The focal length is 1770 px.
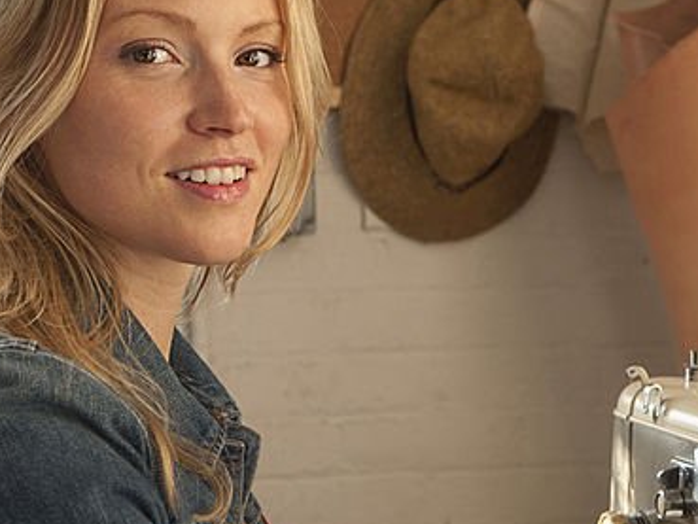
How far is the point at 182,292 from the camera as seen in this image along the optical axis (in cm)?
127

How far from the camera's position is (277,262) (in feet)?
9.10

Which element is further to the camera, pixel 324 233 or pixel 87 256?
pixel 324 233

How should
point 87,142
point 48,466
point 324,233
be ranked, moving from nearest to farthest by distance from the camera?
point 48,466 < point 87,142 < point 324,233

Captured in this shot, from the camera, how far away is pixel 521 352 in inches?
113

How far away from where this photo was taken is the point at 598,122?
2770mm

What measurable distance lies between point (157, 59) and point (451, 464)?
5.84 feet

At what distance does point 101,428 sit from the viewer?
989 millimetres

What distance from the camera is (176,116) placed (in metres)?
1.15

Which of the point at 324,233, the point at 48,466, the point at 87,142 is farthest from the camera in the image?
the point at 324,233

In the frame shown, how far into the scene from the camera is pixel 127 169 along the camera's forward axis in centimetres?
115

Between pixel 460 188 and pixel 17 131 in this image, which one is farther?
pixel 460 188

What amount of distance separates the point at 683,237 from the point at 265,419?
2.35ft

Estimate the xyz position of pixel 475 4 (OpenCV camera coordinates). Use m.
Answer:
(0.19, -0.39, 2.72)

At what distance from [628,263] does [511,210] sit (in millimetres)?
223

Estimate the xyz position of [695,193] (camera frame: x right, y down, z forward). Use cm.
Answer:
(50, -10, 253)

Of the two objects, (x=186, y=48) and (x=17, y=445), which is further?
(x=186, y=48)

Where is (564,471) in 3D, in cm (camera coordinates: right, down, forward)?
(35, 34, 288)

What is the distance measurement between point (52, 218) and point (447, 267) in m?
1.71

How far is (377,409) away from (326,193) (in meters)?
0.35

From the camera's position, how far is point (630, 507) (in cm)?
175

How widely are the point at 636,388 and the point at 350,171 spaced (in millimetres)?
1082

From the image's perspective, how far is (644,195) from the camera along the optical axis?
2.57 m
